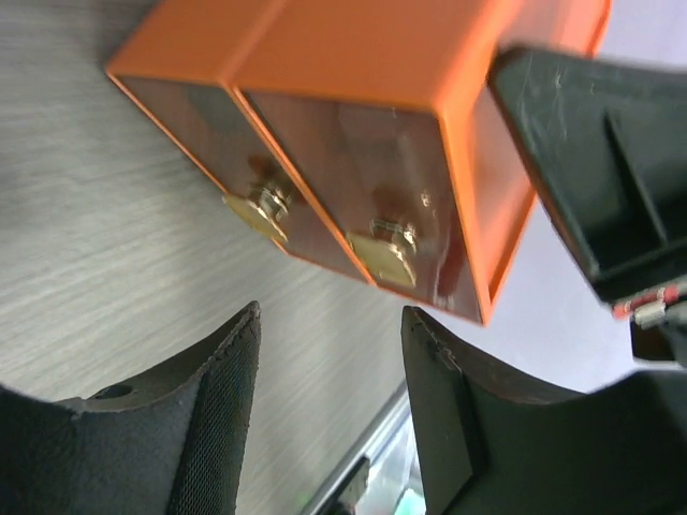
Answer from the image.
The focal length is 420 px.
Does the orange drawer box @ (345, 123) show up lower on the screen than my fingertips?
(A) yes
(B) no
B
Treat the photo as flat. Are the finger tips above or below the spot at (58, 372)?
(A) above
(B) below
A
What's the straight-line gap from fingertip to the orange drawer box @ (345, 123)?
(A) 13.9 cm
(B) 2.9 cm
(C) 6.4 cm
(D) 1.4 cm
C
